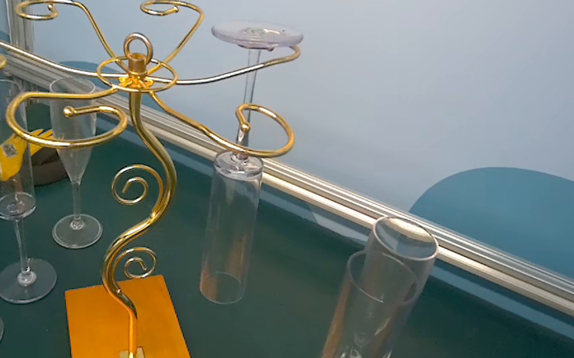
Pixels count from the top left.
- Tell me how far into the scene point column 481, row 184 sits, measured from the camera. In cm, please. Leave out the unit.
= 66.8
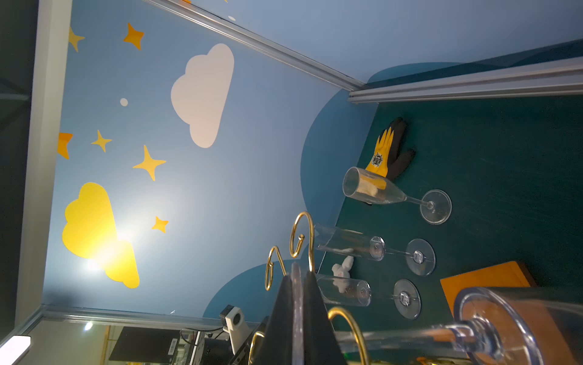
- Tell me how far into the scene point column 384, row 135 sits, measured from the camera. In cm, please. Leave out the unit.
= 60.7
